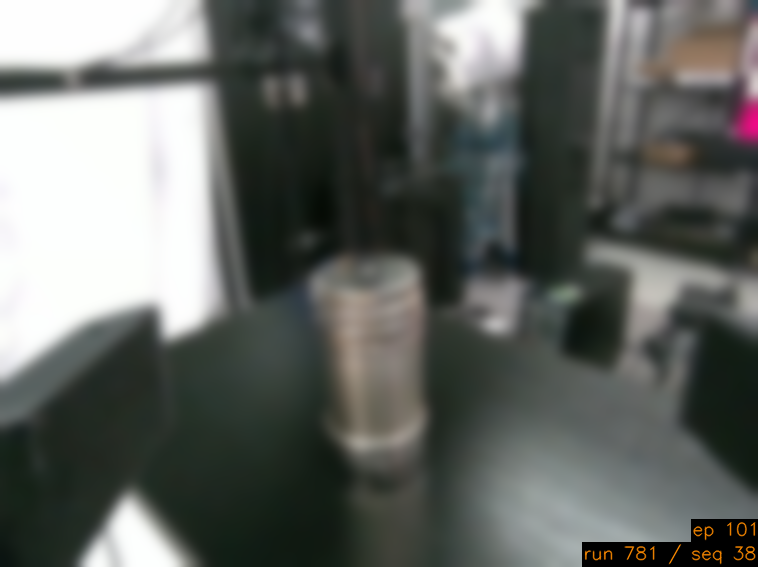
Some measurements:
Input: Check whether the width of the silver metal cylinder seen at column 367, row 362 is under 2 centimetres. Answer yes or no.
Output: No
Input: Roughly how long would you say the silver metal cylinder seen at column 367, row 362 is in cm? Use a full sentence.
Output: Lengthwise, the silver metal cylinder seen at column 367, row 362 comes in at around 8.6 centimetres.
